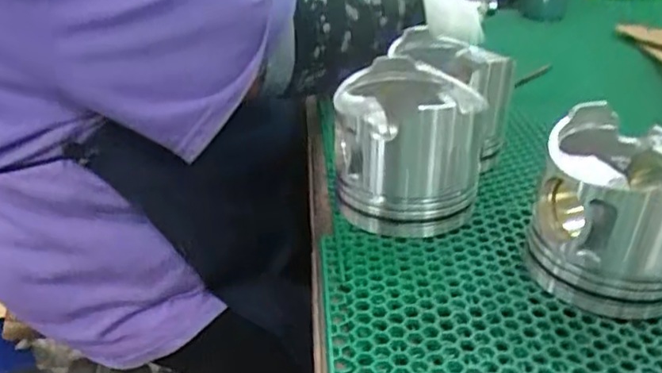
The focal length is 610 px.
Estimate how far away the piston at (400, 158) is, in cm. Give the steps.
Endpoints: (409, 58), (409, 238)
Actual span ≈ 14.0 cm
Apparent span = 238 − 58 = 180 px
Distance from the camera = focal length × actual span / apparent span = 610 × 14.0 / 180 = 47.4 cm
